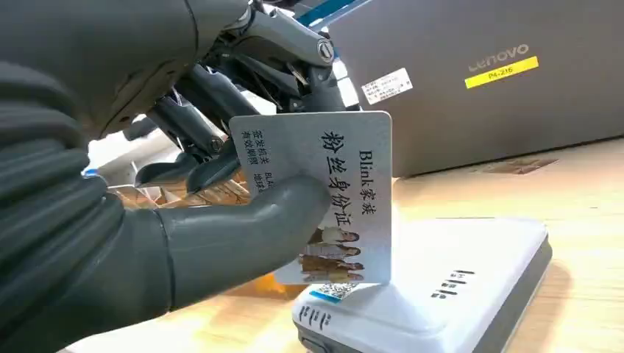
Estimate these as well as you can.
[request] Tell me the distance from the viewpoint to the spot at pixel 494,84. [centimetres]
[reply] about 37.1 cm
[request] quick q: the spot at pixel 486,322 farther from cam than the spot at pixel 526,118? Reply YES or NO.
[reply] NO
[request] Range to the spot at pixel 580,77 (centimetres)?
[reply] about 33.4 cm
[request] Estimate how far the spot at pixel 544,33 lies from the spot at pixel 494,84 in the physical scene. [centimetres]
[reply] about 6.6 cm
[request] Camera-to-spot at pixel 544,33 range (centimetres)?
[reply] about 32.7 cm
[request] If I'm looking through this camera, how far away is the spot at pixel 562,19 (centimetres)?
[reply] about 31.6 cm
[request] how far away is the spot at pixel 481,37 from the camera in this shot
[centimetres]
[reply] about 35.0 cm
